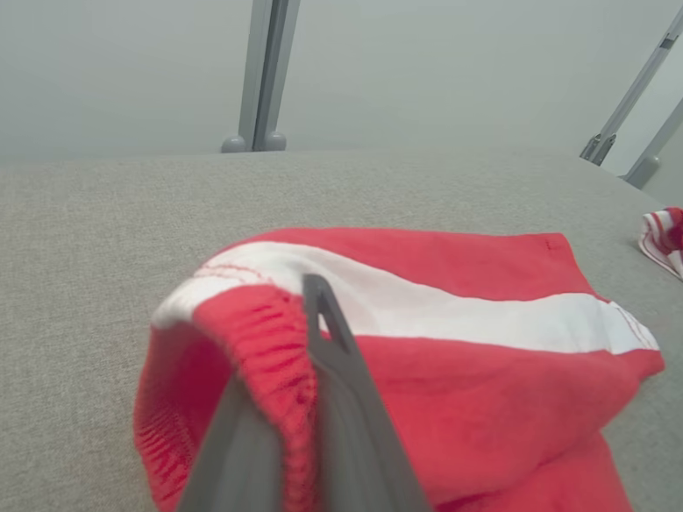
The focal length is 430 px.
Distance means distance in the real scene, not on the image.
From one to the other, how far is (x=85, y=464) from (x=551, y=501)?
0.184m

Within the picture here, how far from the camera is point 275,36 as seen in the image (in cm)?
60.8

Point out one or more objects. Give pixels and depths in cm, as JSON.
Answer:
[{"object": "waistband", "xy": [237, 335], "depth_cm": 7.5}]

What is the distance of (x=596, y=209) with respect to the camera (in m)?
0.445

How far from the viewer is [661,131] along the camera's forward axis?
1.105 meters

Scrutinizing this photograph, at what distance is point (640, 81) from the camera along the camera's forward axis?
3.656 feet

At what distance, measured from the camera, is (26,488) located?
0.448ft

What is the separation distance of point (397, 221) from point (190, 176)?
0.161 meters

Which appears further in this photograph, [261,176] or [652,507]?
[261,176]

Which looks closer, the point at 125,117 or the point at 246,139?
the point at 125,117

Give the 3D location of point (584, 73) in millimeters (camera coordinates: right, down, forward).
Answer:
(544, -411, 997)

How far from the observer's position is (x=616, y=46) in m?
0.994

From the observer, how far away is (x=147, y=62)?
531 millimetres

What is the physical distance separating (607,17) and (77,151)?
1.033 m

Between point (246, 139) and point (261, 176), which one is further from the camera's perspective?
point (246, 139)

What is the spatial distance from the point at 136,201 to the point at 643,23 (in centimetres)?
117.5

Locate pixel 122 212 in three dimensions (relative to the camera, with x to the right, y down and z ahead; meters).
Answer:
(-0.139, -0.028, 0.264)

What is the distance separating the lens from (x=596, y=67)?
1008 millimetres
